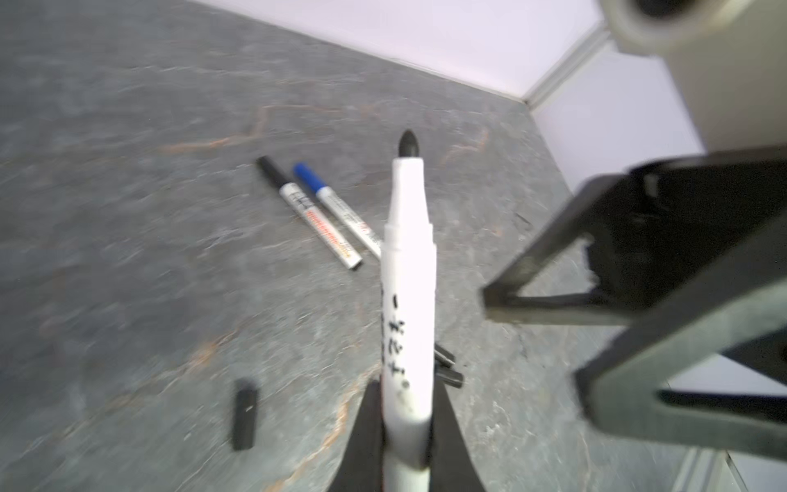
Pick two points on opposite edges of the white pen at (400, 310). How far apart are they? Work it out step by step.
Actual size ≈ 1.2 cm
Edge pixels: (382, 310), (434, 310)
Size in pixels = 434 − 382 = 52 px
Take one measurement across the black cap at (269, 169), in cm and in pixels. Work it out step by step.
Actual size ≈ 3.5 cm
Edge pixels: (258, 158), (284, 184)
Size in pixels = √((284 − 258)² + (184 − 158)²) = 37 px
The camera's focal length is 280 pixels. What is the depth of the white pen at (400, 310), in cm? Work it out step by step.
Distance from the camera = focal length × actual size ÷ size in pixels = 280 × 1.2 ÷ 52 = 6.5 cm
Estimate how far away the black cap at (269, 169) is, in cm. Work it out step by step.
Distance from the camera = focal length × actual size ÷ size in pixels = 280 × 3.5 ÷ 37 = 26.5 cm
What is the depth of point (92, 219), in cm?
19.8
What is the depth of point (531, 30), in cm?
54.6
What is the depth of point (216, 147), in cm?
26.1
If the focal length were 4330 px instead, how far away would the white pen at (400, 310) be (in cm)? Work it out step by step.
Distance from the camera = focal length × actual size ÷ size in pixels = 4330 × 1.2 ÷ 52 = 99.9 cm
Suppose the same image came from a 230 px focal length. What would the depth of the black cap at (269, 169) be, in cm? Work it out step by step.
Distance from the camera = focal length × actual size ÷ size in pixels = 230 × 3.5 ÷ 37 = 21.8 cm
